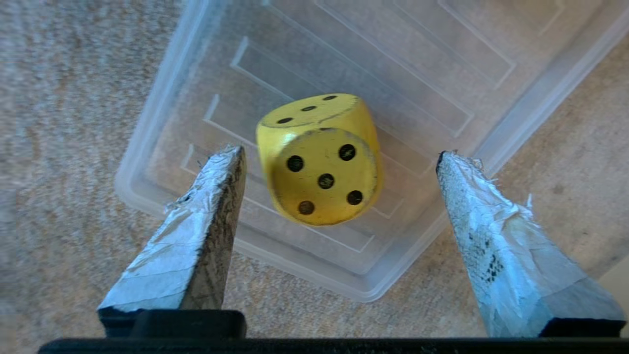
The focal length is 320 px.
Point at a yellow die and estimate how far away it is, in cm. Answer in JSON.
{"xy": [315, 134], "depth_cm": 12.8}
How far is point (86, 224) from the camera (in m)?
0.200
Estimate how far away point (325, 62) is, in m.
0.169
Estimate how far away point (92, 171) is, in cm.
18.6
